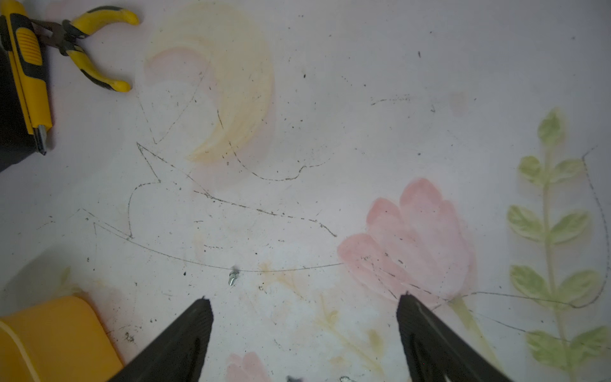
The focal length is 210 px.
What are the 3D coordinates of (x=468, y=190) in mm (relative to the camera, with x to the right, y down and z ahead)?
(141, 3, 182)

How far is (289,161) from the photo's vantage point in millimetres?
212

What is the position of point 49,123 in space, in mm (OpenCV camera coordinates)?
(-315, -74, 267)

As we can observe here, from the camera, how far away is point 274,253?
21.9 centimetres

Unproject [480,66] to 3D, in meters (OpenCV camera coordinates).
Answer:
(0.146, -0.092, 0.175)

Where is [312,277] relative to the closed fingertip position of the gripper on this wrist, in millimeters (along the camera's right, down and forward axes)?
(10, 33, 117)

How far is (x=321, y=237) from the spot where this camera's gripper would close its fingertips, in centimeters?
11.5

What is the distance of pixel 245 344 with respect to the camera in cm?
23.0

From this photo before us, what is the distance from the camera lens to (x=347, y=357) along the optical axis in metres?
0.208

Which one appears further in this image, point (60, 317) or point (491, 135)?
point (60, 317)

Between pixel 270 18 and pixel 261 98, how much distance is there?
0.233ft

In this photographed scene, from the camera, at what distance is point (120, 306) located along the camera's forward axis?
0.262 m

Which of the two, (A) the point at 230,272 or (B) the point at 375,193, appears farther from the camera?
(A) the point at 230,272

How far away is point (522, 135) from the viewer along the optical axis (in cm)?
17.1

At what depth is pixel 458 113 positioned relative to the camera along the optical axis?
7.10 inches

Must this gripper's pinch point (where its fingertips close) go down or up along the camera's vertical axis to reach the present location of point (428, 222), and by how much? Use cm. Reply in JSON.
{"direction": "up", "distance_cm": 2.1}

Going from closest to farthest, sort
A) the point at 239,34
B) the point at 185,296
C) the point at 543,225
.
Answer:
1. the point at 543,225
2. the point at 239,34
3. the point at 185,296

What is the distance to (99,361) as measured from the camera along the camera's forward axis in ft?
0.794

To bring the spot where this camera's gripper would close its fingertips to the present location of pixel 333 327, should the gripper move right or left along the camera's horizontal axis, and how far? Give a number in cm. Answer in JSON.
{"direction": "right", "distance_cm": 3.0}

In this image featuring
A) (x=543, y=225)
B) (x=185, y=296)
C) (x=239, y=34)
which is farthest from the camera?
(x=185, y=296)

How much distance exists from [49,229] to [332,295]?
0.372m

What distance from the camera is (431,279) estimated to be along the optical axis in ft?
0.624

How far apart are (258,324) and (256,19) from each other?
0.952 feet

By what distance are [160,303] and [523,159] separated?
0.382m

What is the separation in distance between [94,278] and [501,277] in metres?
0.439

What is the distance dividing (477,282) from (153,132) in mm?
350
